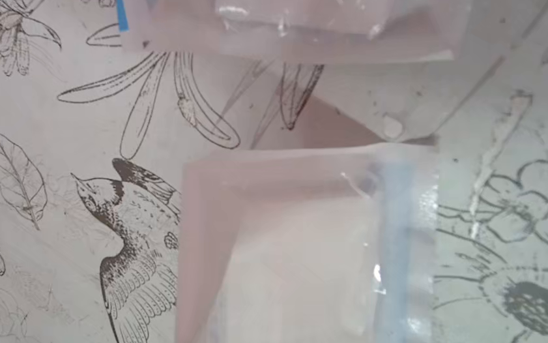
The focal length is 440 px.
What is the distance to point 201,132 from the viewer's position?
0.516 feet

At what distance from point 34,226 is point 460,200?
18.4 centimetres

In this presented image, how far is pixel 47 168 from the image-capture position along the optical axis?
0.186m

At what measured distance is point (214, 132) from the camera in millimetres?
156

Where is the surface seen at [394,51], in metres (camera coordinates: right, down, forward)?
(0.032, -0.032, 0.130)

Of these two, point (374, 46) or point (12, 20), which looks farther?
point (12, 20)

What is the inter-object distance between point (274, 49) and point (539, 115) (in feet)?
0.233

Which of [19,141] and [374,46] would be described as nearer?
[374,46]

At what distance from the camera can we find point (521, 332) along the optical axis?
0.153 meters

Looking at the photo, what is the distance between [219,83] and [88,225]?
0.310 ft

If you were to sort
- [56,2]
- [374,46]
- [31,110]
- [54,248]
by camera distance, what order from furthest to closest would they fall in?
[54,248] > [31,110] > [56,2] > [374,46]

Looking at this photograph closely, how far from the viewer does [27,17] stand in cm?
16.2

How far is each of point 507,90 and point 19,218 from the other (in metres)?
0.208

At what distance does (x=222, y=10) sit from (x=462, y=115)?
7.5cm

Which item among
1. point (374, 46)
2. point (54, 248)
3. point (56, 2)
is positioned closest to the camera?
point (374, 46)

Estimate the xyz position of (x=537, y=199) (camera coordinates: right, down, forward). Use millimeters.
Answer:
(69, 6, 138)

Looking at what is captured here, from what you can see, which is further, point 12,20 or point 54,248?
point 54,248

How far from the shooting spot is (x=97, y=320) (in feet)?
0.696

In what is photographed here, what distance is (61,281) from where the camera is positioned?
0.210 metres

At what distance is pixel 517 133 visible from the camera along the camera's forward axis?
133 millimetres

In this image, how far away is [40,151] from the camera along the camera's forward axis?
184 mm

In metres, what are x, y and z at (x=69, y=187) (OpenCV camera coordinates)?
(-0.094, 0.007, 0.186)

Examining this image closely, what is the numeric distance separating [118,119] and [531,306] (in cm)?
14.7
